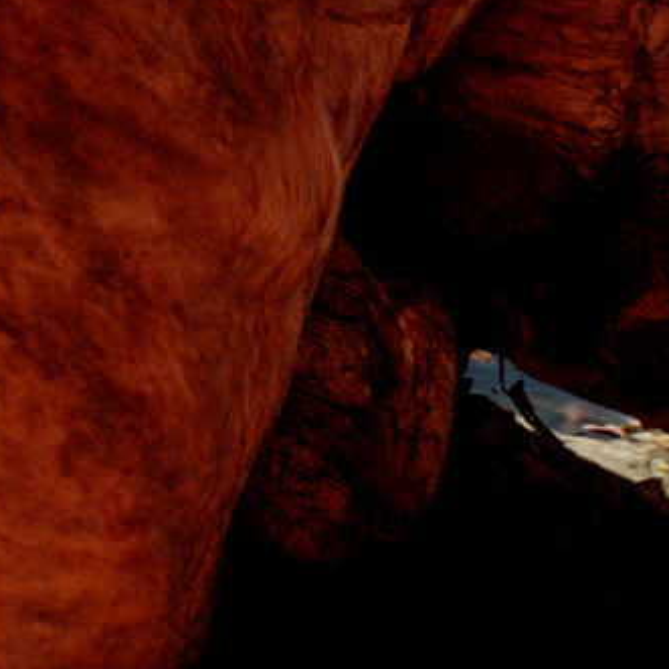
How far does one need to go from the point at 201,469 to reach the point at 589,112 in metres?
14.1

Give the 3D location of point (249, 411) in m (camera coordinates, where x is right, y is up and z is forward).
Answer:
(-1.18, -1.00, 8.63)

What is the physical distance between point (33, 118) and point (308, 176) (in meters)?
3.93

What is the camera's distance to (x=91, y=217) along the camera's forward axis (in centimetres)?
664

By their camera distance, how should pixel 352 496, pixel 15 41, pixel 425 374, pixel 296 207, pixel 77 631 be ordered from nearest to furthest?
1. pixel 15 41
2. pixel 77 631
3. pixel 296 207
4. pixel 352 496
5. pixel 425 374

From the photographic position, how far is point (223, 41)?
7.60 m

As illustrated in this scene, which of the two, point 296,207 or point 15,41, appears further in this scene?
point 296,207

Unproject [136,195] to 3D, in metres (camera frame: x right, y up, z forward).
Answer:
(-2.25, 1.58, 6.93)

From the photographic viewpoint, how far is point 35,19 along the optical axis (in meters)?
6.06

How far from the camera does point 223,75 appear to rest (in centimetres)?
743

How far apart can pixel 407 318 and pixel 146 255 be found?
1016 cm

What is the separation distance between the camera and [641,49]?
1674 cm

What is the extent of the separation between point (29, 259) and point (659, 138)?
16.7m

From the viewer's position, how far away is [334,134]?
10003mm

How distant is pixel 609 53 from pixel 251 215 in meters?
12.7

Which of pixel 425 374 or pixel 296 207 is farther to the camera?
pixel 425 374

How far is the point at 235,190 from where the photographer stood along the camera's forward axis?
7.55 meters

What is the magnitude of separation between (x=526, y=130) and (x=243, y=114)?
11.6 meters

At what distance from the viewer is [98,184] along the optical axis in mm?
6743

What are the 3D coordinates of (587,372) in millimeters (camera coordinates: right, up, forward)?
(6716, -948, 19271)

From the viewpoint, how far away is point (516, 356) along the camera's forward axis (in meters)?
20.6

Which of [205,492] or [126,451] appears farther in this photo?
[205,492]

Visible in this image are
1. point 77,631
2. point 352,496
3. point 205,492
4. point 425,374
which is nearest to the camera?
point 77,631
